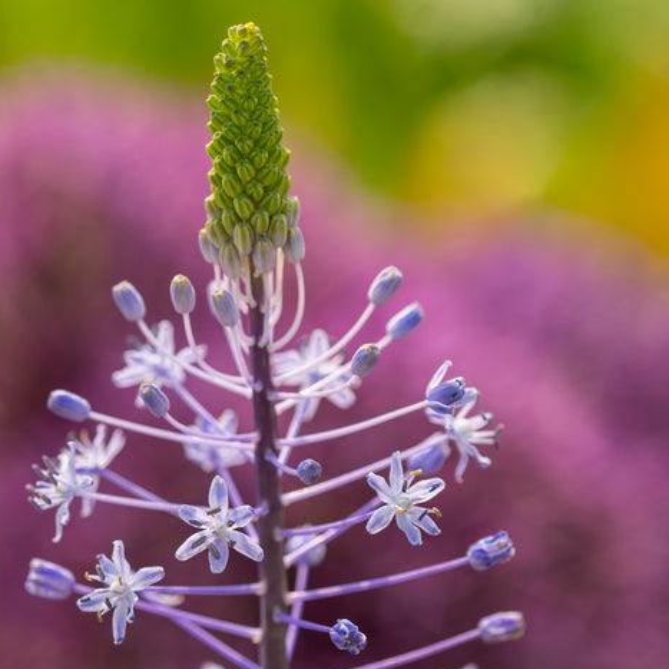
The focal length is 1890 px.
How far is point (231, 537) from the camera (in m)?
0.34
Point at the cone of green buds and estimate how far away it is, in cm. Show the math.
Pixel: (248, 164)
Opposite edges: (239, 26), (251, 272)
Apparent span = sqrt((251 - 239)^2 + (272 - 26)^2) = 246 px
Actual span ≈ 4.6 cm
Distance = focal length * actual span / apparent span = 1890 * 4.6 / 246 = 35.3 cm
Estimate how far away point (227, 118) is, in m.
0.35
